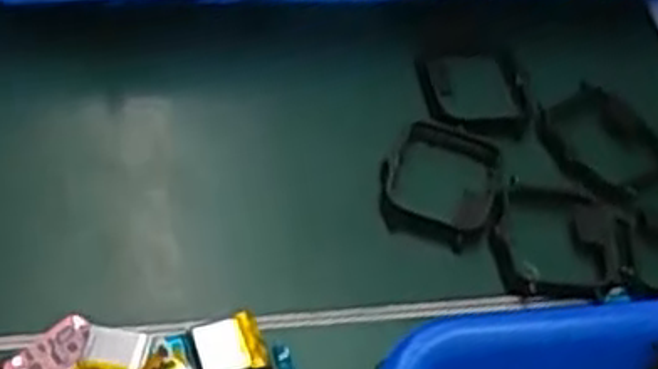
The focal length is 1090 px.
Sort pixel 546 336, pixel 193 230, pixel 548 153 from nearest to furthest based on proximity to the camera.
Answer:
pixel 546 336
pixel 193 230
pixel 548 153

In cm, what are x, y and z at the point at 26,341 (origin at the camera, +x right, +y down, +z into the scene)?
(-8.7, 4.5, 31.0)

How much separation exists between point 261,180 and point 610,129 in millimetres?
129

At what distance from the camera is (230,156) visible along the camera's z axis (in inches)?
14.52

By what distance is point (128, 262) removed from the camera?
327 mm

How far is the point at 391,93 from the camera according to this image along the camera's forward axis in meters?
0.38

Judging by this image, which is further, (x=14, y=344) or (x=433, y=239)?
(x=433, y=239)

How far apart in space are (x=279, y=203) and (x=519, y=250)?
3.12 inches

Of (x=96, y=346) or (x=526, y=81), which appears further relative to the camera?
(x=526, y=81)

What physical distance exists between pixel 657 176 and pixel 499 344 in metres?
0.12

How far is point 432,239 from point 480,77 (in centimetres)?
7.8

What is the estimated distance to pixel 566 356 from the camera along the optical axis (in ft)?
0.99

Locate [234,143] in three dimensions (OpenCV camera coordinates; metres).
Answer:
(-0.032, -0.014, 0.372)

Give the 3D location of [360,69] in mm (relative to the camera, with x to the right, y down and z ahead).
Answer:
(11, -41, 391)

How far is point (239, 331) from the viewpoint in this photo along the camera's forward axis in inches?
12.58

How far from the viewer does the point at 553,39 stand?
0.41 m

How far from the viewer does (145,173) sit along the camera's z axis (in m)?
0.36

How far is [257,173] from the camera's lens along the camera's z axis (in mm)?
365

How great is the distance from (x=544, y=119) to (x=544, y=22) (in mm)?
41

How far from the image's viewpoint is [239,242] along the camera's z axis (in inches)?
13.83

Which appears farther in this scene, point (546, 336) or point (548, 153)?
point (548, 153)

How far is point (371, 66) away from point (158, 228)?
0.10m

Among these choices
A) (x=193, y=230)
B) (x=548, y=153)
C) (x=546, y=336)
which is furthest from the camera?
(x=548, y=153)
